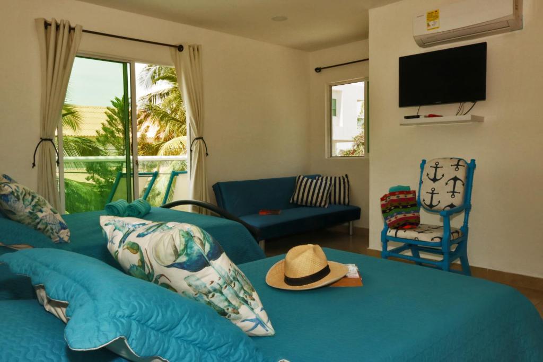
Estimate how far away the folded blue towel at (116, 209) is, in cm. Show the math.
Opposite edges: (104, 208), (127, 208)
Actual size ≈ 16.3 cm
Apparent size = 127 - 104 = 23 px
Focal length ≈ 430 px
Depth = focal length * actual size / apparent size = 430 * 16.3 / 23 = 304.7 cm
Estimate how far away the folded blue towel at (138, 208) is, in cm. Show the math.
Opposite edges: (126, 208), (151, 208)
Actual size ≈ 18.1 cm
Apparent size = 151 - 126 = 25 px
Depth = focal length * actual size / apparent size = 430 * 18.1 / 25 = 311.3 cm
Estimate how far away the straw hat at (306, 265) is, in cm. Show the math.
Opposite edges: (265, 278), (347, 266)
Actual size ≈ 33.4 cm
Apparent size = sqrt((347 - 265)^2 + (278 - 266)^2) = 83 px
Depth = focal length * actual size / apparent size = 430 * 33.4 / 83 = 173.0 cm
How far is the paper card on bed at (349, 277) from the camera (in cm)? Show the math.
Opposite edges: (331, 284), (362, 284)
Actual size ≈ 13.1 cm
Apparent size = 362 - 331 = 31 px
Depth = focal length * actual size / apparent size = 430 * 13.1 / 31 = 181.7 cm
